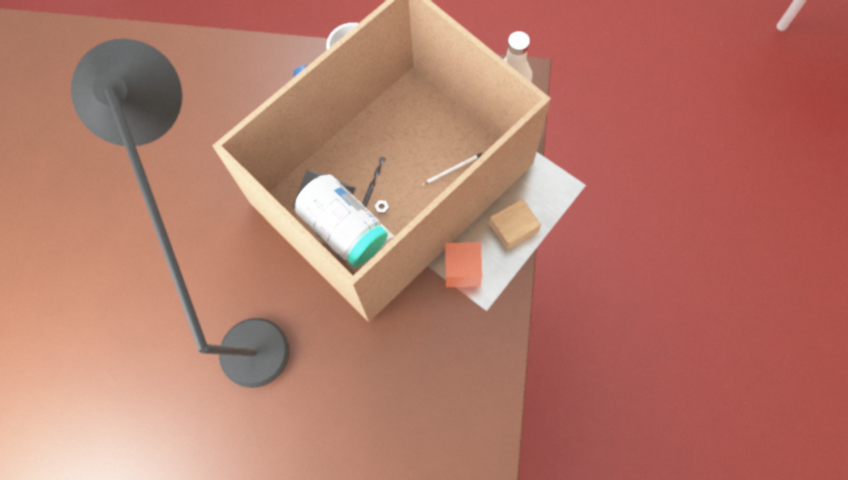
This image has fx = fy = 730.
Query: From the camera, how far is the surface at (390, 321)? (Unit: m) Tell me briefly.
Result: Close to 1.188 meters.
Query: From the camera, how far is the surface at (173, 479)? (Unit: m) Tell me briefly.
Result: Close to 1.114 meters.
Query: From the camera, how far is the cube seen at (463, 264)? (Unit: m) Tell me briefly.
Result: Close to 1.157 meters.
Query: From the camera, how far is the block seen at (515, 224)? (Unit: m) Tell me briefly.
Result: Close to 1.201 meters.
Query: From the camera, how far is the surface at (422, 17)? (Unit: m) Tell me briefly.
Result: Close to 1.174 meters.
